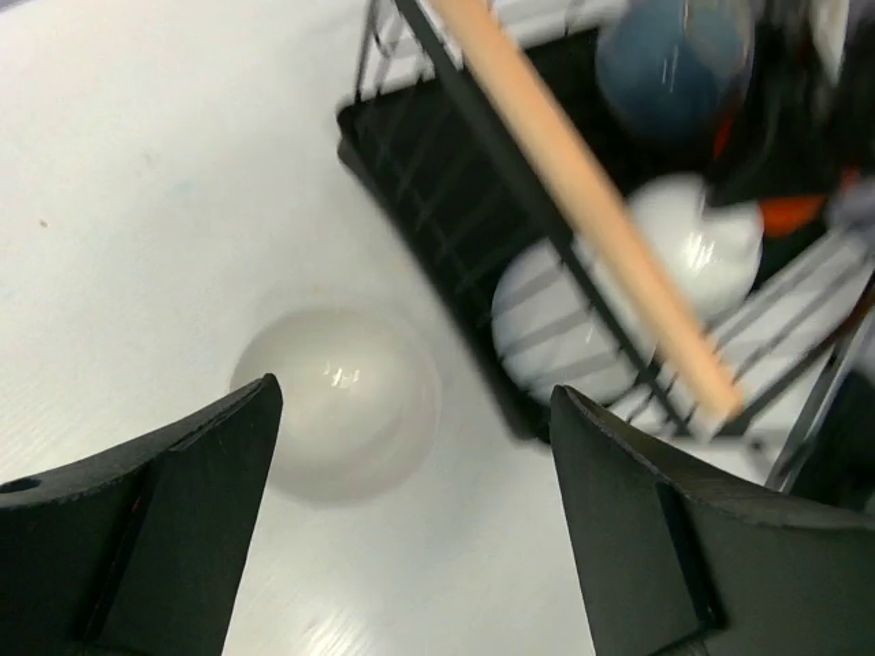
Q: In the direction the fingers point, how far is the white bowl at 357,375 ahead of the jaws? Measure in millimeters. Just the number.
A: 114
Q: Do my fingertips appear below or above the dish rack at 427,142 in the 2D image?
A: below
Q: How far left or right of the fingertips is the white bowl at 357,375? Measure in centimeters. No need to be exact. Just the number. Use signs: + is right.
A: -5
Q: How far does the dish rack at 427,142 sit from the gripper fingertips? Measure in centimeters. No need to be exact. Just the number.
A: 31
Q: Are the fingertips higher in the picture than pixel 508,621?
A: yes
